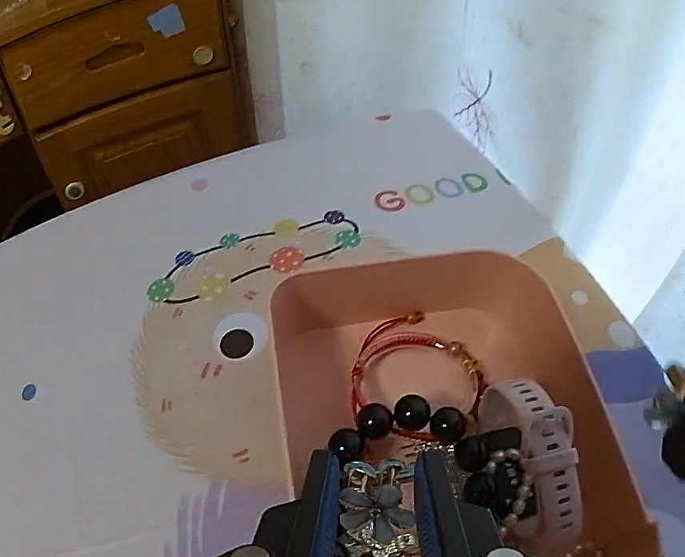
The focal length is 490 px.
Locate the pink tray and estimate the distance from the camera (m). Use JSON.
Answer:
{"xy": [292, 321], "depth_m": 0.229}

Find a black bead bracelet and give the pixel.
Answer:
[411, 415]

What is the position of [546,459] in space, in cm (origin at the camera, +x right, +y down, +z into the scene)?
(7.1, 6.1, 15.1)

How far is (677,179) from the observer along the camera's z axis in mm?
231

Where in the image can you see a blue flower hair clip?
[375,509]

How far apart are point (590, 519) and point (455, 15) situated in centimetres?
34.7

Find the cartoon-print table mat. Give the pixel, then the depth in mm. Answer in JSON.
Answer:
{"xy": [13, 409], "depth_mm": 227}

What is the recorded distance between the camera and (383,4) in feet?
1.207

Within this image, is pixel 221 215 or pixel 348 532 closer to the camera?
pixel 348 532

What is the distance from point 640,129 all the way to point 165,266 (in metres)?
0.301

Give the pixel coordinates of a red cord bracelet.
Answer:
[411,353]

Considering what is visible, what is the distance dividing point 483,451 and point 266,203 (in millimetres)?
211

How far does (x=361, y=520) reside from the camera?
165 mm

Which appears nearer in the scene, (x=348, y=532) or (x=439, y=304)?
(x=348, y=532)

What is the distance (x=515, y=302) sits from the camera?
0.236 m

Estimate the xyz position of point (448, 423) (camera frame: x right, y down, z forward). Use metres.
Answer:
(0.043, 0.058, 0.189)

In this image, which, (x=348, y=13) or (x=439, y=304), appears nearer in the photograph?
(x=439, y=304)

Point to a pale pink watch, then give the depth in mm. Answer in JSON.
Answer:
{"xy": [539, 441], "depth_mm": 154}

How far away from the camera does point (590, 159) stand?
0.858 feet

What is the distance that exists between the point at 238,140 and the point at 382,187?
0.552 metres

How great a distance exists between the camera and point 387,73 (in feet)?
1.367

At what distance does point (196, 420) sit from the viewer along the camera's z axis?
0.224 metres

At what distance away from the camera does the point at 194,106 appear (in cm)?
73.0
